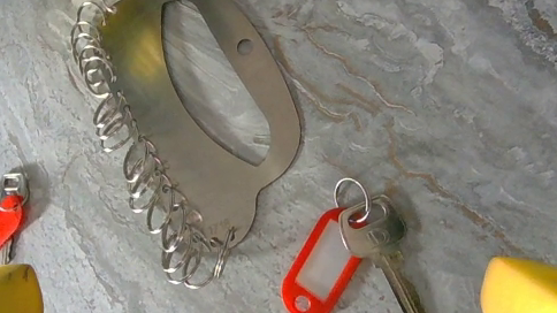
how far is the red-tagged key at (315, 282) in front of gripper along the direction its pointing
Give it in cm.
6.5 centimeters
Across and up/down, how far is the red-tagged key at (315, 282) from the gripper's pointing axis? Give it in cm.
Right 2.3 centimeters / down 6.7 centimeters
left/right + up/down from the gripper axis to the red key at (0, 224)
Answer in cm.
Left 14.9 centimeters / down 9.7 centimeters
